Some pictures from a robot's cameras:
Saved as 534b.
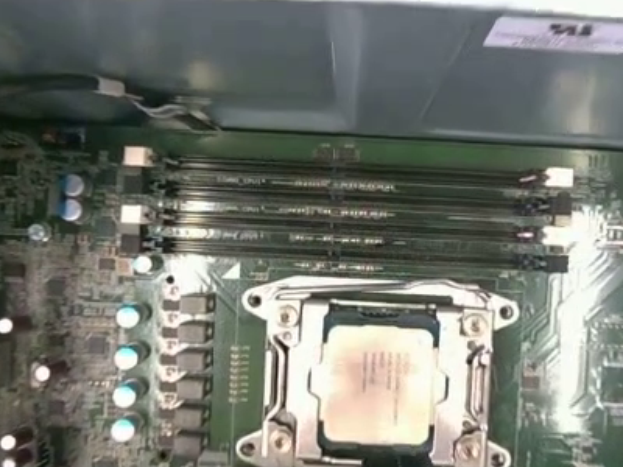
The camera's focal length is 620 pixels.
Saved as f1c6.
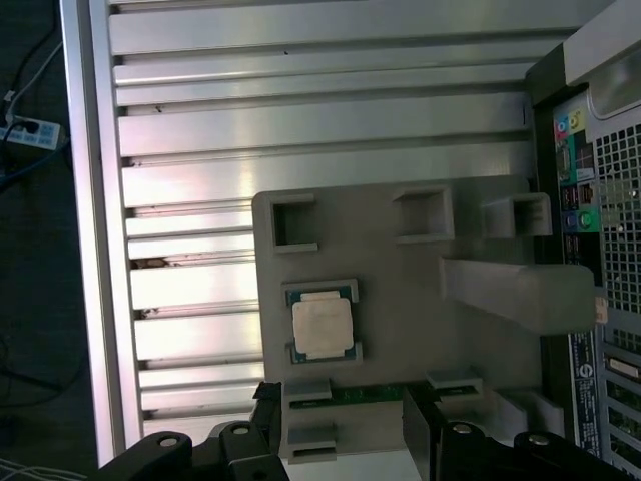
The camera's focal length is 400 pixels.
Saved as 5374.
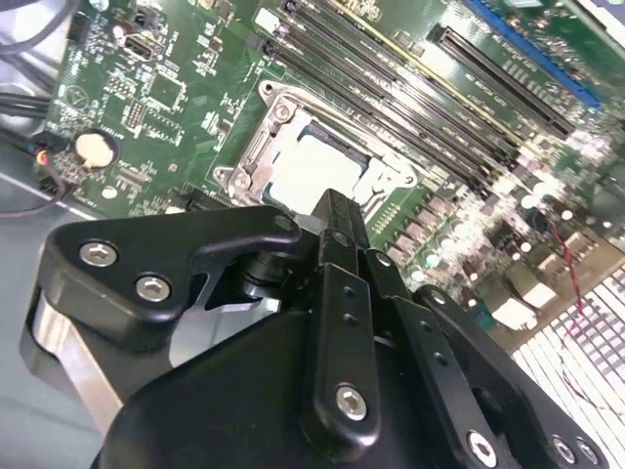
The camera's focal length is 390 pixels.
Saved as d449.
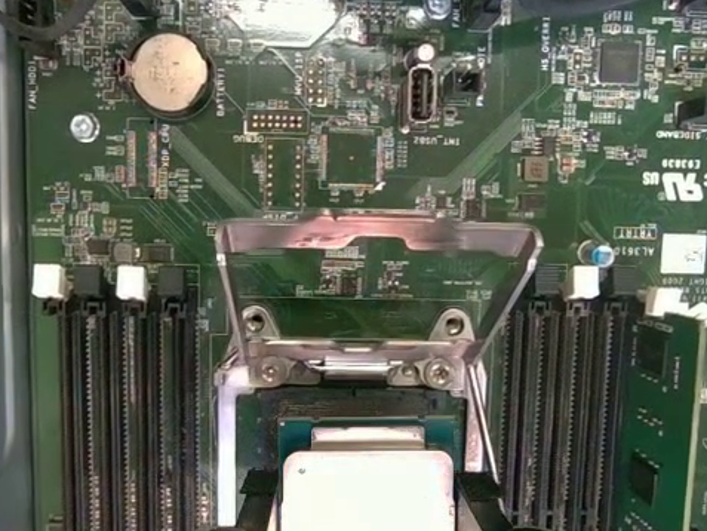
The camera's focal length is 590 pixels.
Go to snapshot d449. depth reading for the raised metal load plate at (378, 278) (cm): 16.6
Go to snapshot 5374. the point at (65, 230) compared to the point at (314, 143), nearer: point at (65, 230)
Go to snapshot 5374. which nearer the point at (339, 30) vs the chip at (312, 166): point at (339, 30)
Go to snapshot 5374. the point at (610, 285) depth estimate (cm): 21.4
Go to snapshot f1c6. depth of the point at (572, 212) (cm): 28.6
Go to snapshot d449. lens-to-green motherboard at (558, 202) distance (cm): 16.8
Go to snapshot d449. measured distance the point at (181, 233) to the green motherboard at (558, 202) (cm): 10.6
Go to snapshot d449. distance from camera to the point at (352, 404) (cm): 15.4
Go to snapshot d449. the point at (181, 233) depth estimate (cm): 16.1
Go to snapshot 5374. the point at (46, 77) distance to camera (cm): 21.7
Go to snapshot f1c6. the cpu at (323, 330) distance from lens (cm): 29.1
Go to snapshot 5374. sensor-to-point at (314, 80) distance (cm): 20.0
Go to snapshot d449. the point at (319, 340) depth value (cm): 16.5
